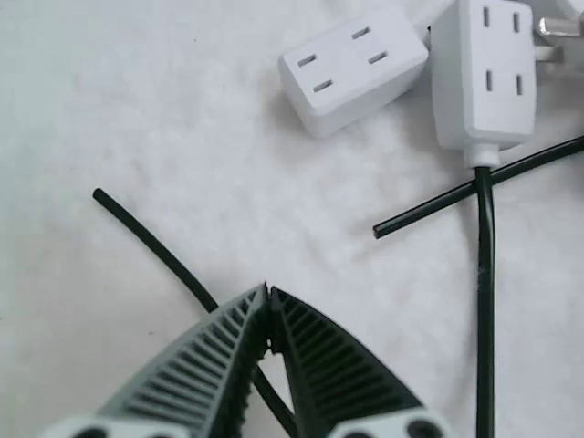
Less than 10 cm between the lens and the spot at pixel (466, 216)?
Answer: no
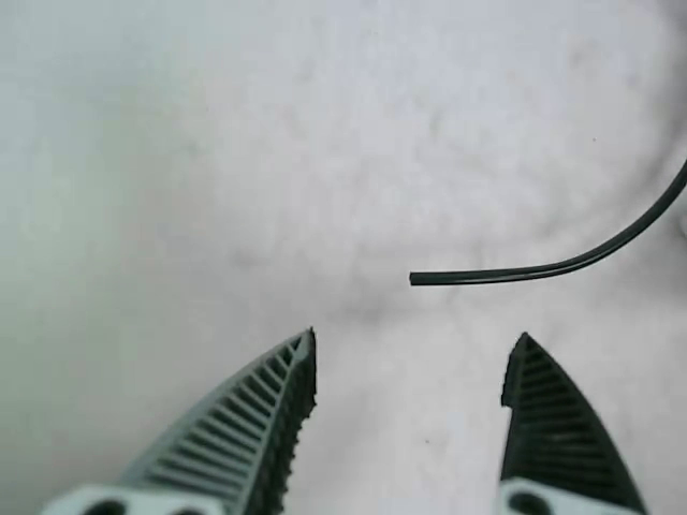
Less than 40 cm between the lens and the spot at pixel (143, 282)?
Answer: yes
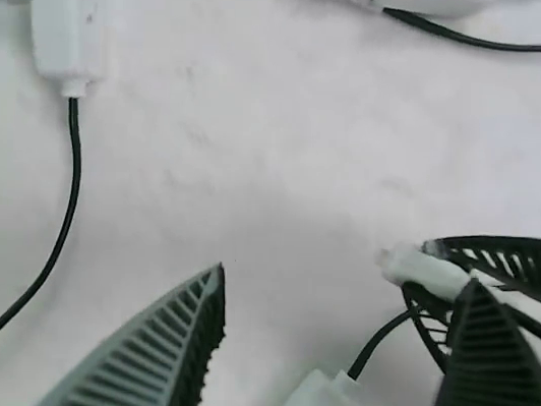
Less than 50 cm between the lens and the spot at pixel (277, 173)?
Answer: yes
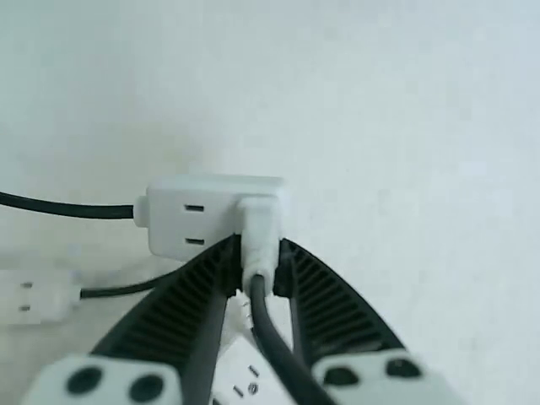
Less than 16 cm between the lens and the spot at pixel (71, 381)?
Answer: yes
